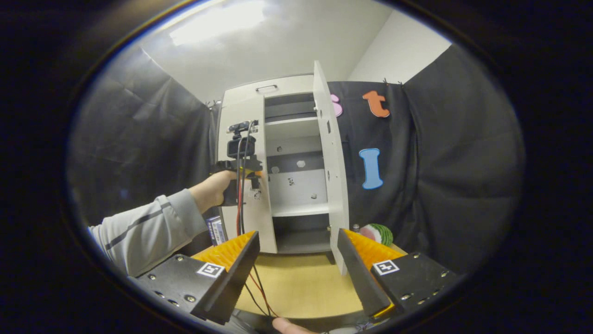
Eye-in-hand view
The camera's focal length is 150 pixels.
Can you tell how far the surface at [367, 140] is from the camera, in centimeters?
92.9 cm

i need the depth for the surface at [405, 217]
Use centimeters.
88.7 cm

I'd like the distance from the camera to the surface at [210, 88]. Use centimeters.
167.4 cm

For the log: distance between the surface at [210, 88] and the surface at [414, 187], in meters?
2.883 m

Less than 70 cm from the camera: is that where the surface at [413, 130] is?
No

